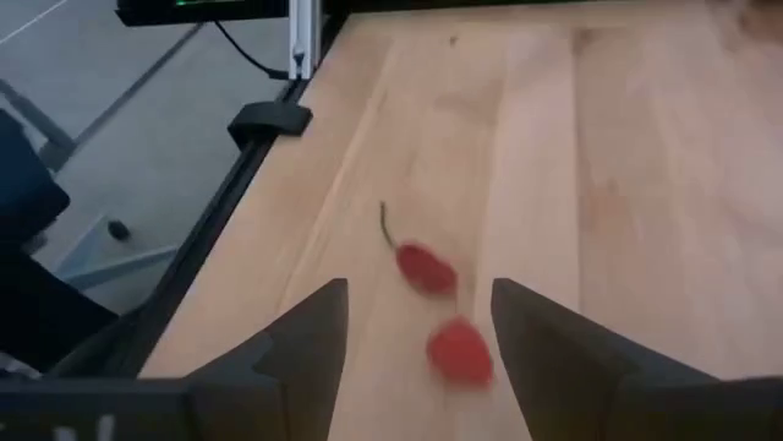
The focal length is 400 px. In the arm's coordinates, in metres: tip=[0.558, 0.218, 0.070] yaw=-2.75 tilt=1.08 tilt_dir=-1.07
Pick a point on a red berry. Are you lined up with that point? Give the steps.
Red berry: pixel (459, 350)
Going straight down, the gripper lands at: (448, 377)
Error right in the image ≈ 0.005 m
Error up in the image ≈ 0.008 m
Image right, in the arm's axes = (cos(yaw), sin(yaw)) = (cos(-2.75), sin(-2.75)) = (-0.924, -0.382)
Image up, in the arm's axes = (-sin(yaw), cos(yaw)) = (0.382, -0.924)
Move = error right × image right + error up × image up = 0.005 × (-0.924, -0.382) + 0.008 × (0.382, -0.924) = (-0.002, -0.009) m
Target = tip + move = (0.558, 0.218) + (-0.002, -0.009) = (0.556, 0.209) m
Distance to move = √((-0.002)² + (-0.009)²) = 0.009 m
Lined up (within 0.02 m)? 0.009 < 0.02, so yes
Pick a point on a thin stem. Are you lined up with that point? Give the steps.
Thin stem: pixel (383, 223)
Going straight down, the gripper lands at: (448, 377)
Error right in the image ≈ -0.028 m
Error up in the image ≈ 0.085 m
Image right, in the arm's axes = (cos(yaw), sin(yaw)) = (cos(-2.75), sin(-2.75)) = (-0.924, -0.382)
Image up, in the arm's axes = (-sin(yaw), cos(yaw)) = (0.382, -0.924)
Move = error right × image right + error up × image up = -0.028 × (-0.924, -0.382) + 0.085 × (0.382, -0.924) = (0.058, -0.068) m
Target = tip + move = (0.558, 0.218) + (0.058, -0.068) = (0.616, 0.150) m
Distance to move = √(0.058² + (-0.068)²) = 0.089 m
Lined up (within 0.02 m)? 0.089 ≥ 0.02, so no
